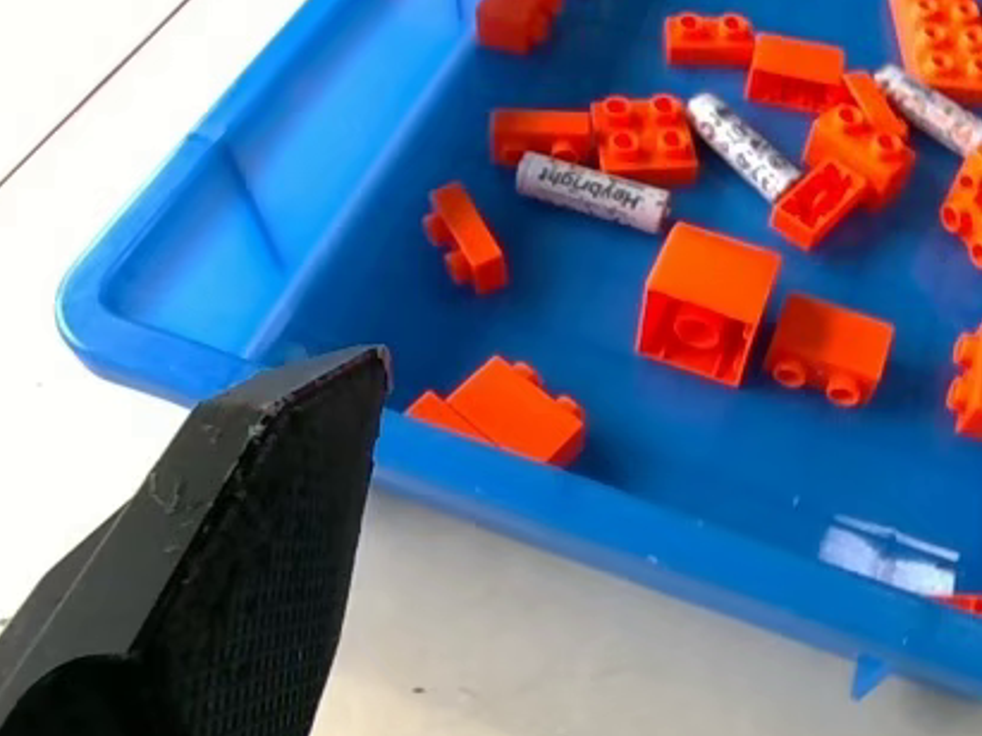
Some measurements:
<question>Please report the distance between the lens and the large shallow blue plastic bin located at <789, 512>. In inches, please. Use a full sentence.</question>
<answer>Seen from the camera, the large shallow blue plastic bin located at <789, 512> lies at a depth of 9.1 inches.</answer>
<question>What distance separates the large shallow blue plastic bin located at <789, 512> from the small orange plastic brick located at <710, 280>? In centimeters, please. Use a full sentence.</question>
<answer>Between the large shallow blue plastic bin located at <789, 512> and the small orange plastic brick located at <710, 280>, the distance is 6.0 centimeters.</answer>
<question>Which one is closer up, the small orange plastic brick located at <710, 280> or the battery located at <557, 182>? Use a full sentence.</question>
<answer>When the small orange plastic brick located at <710, 280> and the battery located at <557, 182> are compared by distance to the camera, the closer is the small orange plastic brick.</answer>
